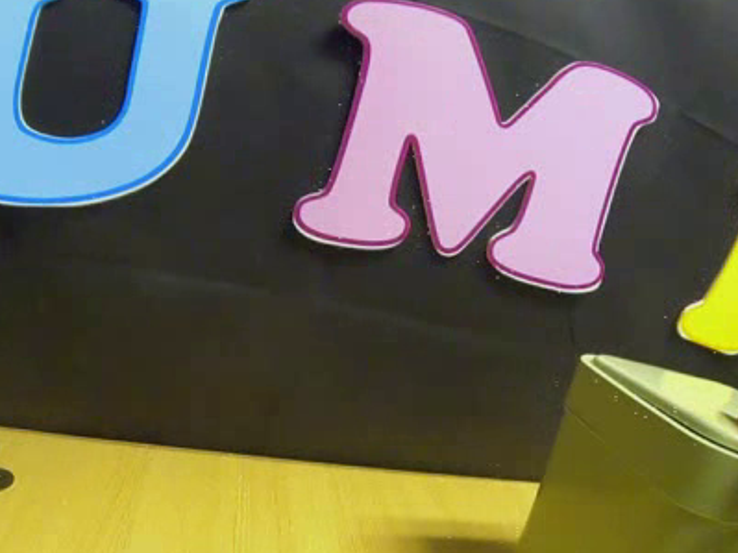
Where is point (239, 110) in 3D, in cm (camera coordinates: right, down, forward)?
(-11.2, -18.3, 53.1)

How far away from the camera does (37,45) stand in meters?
0.453

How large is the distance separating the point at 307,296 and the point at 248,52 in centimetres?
28.5

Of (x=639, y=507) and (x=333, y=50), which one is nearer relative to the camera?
(x=639, y=507)

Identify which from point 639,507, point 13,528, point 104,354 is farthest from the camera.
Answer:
point 104,354

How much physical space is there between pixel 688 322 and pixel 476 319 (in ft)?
0.956

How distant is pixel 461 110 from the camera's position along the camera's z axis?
57.4cm

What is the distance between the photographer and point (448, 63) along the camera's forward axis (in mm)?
561

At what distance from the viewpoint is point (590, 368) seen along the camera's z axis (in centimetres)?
41.3

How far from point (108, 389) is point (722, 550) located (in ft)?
1.998

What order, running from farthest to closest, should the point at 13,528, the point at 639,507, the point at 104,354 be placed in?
the point at 104,354, the point at 13,528, the point at 639,507

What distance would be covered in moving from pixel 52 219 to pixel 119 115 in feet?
0.430

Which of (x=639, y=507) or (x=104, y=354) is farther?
(x=104, y=354)

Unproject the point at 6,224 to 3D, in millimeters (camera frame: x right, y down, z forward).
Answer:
(-343, -81, 505)

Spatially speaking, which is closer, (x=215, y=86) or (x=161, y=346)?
(x=215, y=86)

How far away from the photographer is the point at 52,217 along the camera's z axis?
20.23 inches

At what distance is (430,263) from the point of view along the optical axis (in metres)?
0.614

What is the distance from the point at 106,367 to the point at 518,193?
48.5cm

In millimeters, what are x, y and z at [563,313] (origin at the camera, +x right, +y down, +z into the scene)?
(222, 37, 657)

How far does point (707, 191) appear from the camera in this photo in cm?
65.2

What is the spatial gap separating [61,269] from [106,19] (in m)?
0.288

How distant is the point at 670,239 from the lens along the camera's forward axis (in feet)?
2.140

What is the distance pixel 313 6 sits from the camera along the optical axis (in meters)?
0.523
